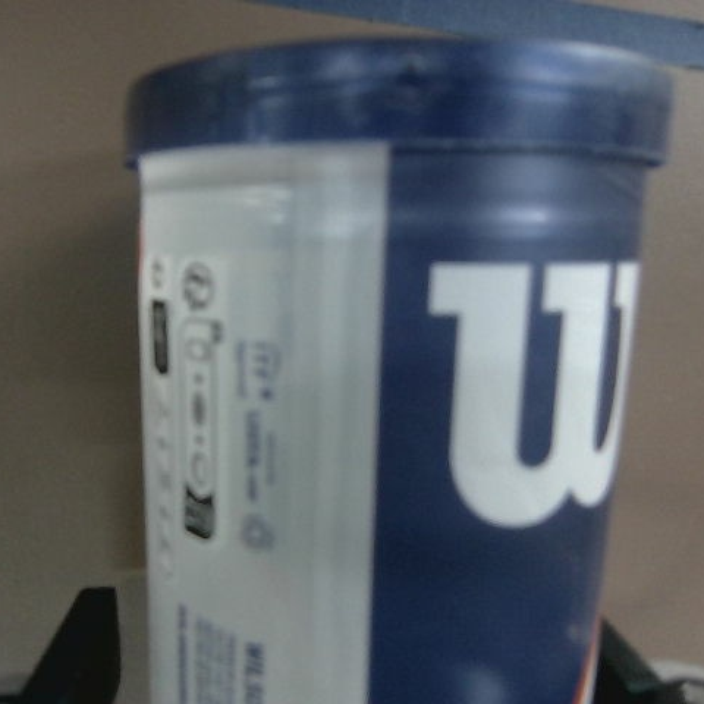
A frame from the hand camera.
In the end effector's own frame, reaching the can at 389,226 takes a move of 3 mm to the right, 81 mm up and 72 mm back.
